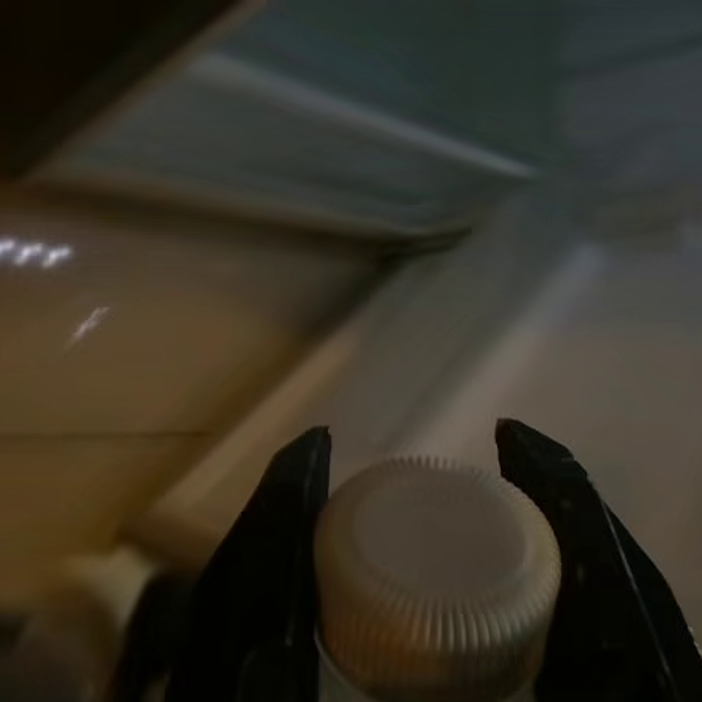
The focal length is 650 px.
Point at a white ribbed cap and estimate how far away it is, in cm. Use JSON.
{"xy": [438, 560], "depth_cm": 6.8}
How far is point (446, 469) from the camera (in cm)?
8.0
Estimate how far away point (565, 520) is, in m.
0.077
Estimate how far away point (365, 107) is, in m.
0.489
